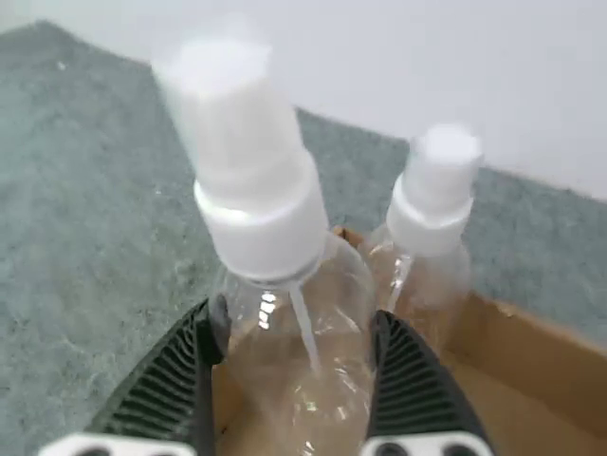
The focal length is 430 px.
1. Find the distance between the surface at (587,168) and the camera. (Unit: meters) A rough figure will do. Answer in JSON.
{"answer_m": 0.30}
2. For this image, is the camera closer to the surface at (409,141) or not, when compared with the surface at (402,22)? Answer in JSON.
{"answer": false}
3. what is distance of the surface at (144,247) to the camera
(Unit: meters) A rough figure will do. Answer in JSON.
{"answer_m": 0.27}
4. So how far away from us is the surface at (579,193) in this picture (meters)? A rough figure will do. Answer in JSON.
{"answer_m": 0.31}
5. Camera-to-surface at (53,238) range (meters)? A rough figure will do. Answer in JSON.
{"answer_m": 0.28}
